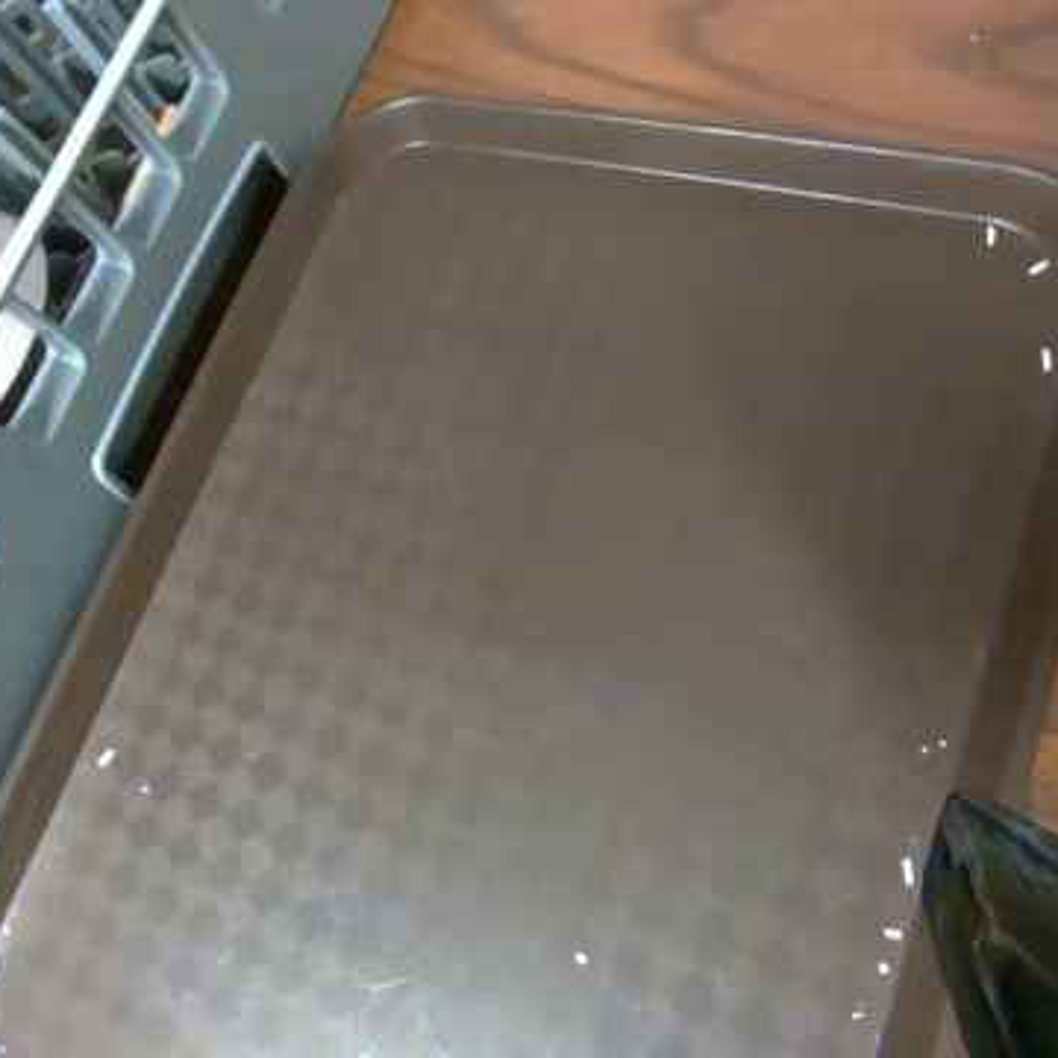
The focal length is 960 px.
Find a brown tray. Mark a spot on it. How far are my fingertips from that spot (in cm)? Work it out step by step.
Where the fingertips would meet: at (442, 875), depth: about 9.5 cm
Brown tray: at (633, 471), depth: about 31.8 cm
Forward = object depth - fingertip depth = 31.8 - 9.5 = 22.3 cm
Right of the fingertips: about 6.3 cm
Down from the fingertips: about -5.3 cm
Distance = sqrt(forward^2 + right^2 + down^2) = sqrt(22.3^2 + 6.3^2 + (-5.3)^2) = 23.8 cm
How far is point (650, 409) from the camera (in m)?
0.323
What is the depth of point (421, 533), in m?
0.335
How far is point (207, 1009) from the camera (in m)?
0.305
